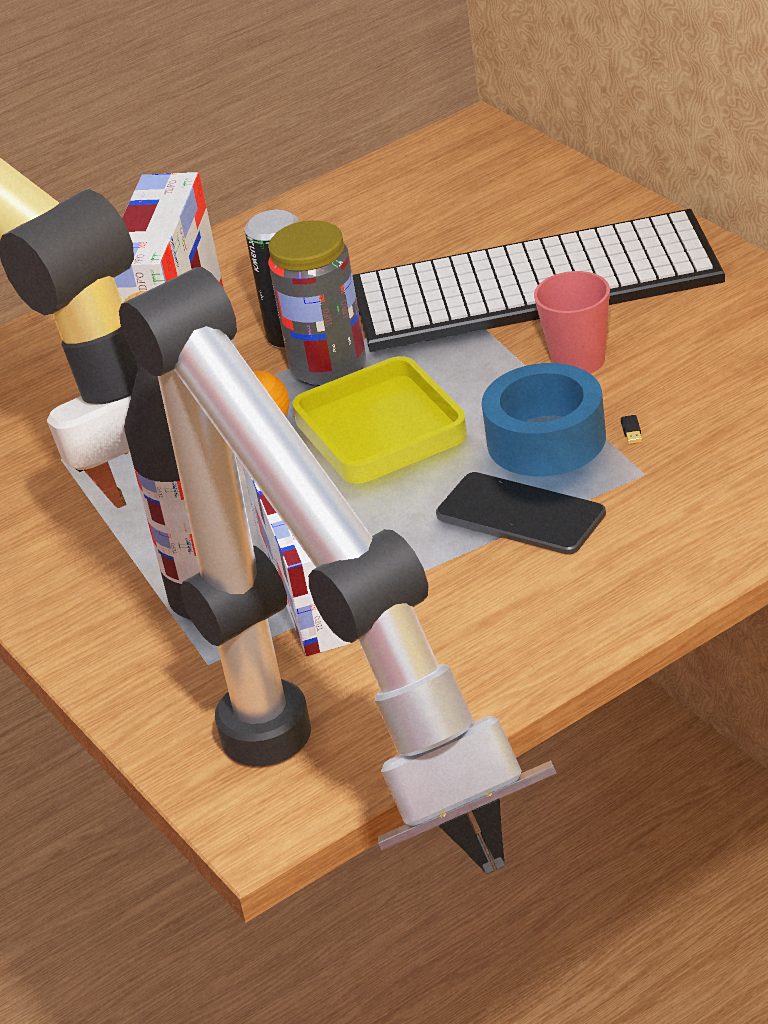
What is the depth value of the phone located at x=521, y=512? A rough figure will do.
2.0 m.
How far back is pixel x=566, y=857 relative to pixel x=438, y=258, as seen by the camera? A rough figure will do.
0.4 m.
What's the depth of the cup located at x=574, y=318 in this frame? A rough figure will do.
2.1 m.
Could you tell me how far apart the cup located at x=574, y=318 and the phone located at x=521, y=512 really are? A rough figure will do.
0.2 m.
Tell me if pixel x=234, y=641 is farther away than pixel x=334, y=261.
No.
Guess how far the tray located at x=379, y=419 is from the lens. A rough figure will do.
2.1 m.
